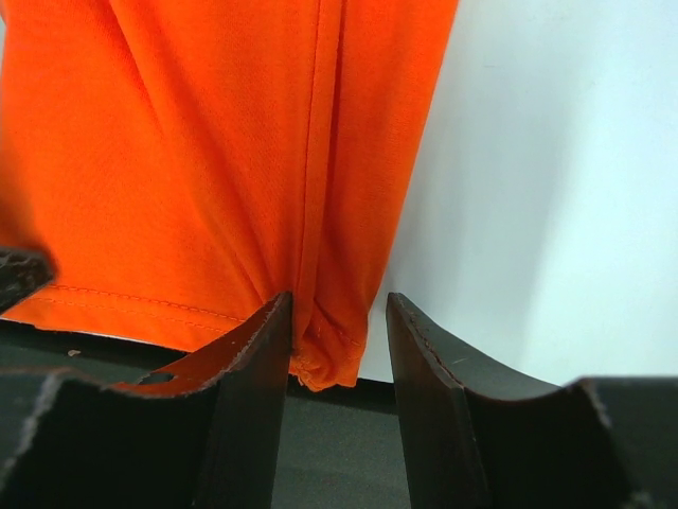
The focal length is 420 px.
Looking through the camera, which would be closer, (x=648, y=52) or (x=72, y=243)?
(x=648, y=52)

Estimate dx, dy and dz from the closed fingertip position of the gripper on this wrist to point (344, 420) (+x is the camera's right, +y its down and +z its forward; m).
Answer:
(0.002, 0.047, 0.013)

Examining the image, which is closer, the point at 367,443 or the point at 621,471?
the point at 621,471

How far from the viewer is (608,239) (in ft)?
0.449

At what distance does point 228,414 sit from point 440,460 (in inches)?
1.49

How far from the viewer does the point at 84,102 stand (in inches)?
5.79

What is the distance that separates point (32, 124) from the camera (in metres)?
0.151

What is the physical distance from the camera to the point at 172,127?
139 mm

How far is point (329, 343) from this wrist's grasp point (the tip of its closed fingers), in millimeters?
15

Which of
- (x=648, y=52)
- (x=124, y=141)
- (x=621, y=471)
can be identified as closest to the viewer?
(x=621, y=471)

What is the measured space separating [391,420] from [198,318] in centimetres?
8.4

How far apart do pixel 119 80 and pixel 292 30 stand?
0.064 m

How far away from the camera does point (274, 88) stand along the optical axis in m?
0.136

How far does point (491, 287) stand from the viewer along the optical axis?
0.146 m

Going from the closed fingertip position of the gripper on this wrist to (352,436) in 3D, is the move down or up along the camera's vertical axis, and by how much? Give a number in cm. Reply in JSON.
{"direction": "down", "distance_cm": 5.4}

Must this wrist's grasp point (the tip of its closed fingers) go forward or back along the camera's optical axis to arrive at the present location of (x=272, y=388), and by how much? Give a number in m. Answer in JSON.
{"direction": "back", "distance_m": 0.041}

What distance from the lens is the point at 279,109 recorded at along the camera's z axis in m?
0.137

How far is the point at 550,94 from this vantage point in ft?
0.435

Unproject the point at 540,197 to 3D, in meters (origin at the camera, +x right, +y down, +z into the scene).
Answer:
(0.066, -0.020, 0.138)

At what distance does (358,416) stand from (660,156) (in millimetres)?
137

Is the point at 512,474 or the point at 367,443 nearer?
the point at 512,474

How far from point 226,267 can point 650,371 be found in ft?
0.504

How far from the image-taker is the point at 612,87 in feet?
0.424

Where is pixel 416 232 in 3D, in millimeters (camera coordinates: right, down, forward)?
(26, -9, 147)

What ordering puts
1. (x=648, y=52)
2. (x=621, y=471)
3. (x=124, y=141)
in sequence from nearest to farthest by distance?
1. (x=621, y=471)
2. (x=648, y=52)
3. (x=124, y=141)

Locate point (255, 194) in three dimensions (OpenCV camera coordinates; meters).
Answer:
(-0.030, -0.022, 0.143)

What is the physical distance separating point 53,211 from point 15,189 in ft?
0.055
